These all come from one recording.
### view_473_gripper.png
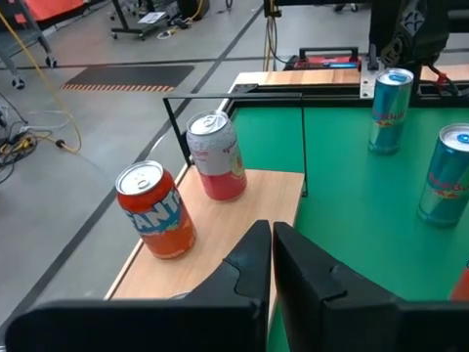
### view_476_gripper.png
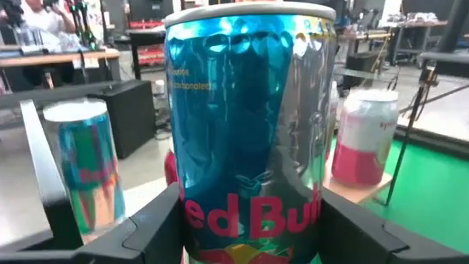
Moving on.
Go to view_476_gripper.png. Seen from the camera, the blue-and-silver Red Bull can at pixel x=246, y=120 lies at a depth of 7 centimetres.
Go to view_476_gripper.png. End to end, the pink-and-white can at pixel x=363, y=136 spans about 13 centimetres.
